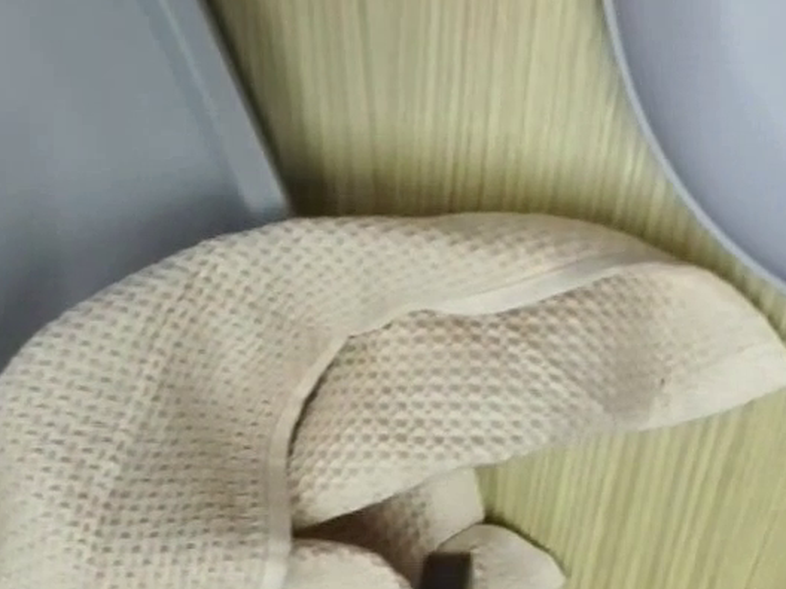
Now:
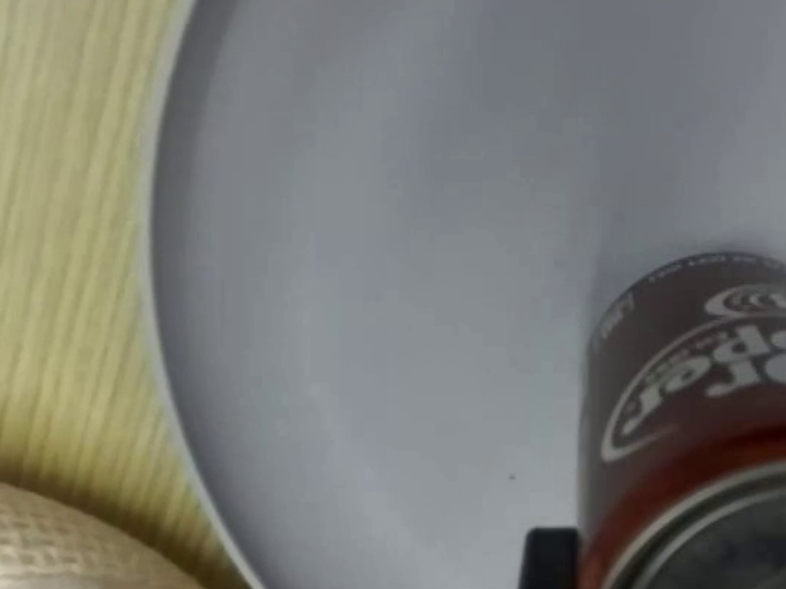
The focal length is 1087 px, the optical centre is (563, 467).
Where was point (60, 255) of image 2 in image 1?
[512, 12]
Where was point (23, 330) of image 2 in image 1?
[490, 86]
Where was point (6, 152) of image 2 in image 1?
out of view
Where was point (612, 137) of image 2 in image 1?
out of view
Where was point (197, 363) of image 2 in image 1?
[647, 63]
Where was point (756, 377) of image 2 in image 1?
out of view
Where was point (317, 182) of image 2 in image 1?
out of view
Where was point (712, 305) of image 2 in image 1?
out of view
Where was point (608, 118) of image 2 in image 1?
out of view
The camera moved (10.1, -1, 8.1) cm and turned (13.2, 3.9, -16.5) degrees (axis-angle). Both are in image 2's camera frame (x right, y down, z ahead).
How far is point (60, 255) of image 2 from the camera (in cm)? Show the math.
Same point in image 1: (512, 12)
Lens distortion: small
Without the rotation = (512, 12) rotated by (-13.2, -3.9, 16.5) degrees = (533, 275)
Parallax in x = 533 - 60 = 473 px
Pixels from centre = 533 - 563 = -30 px
Depth = (focal length * move right - pixels from centre * move ahead) / parallax = (1087 * 10.1 - (-30) * 8.1) / 473 = (10978.7 - (-243)) / 473 = 11221.7 / 473 = 23.7 cm
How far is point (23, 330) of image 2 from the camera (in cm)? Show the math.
Same point in image 1: (490, 86)
Lens distortion: small
Without the rotation = (490, 86) rotated by (-13.2, -3.9, 16.5) degrees = (493, 332)
Parallax in x = 493 - 23 = 470 px
Pixels from centre = 493 - 563 = -70 px
Depth = (focal length * move right - pixels from centre * move ahead) / parallax = (1087 * 10.1 - (-70) * 8.1) / 470 = (10978.7 - (-567)) / 470 = 11545.7 / 470 = 24.6 cm
